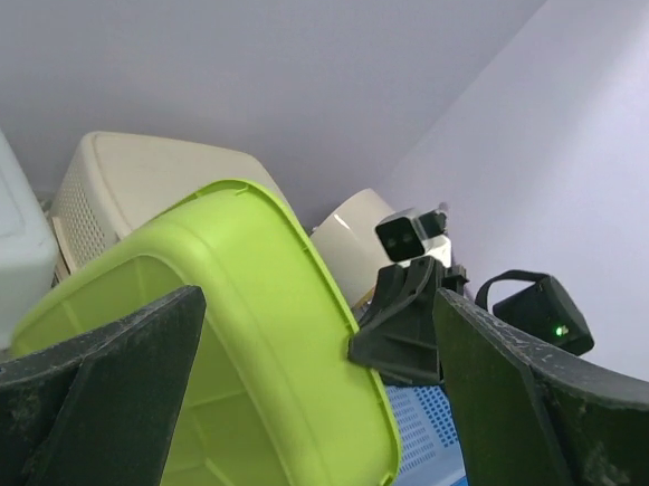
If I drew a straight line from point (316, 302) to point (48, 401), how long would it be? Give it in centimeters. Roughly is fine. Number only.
23
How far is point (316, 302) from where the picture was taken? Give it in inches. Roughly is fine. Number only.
11
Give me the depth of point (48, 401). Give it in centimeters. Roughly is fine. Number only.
7
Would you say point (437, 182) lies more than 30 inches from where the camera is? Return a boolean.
True
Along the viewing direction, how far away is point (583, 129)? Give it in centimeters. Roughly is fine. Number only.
81
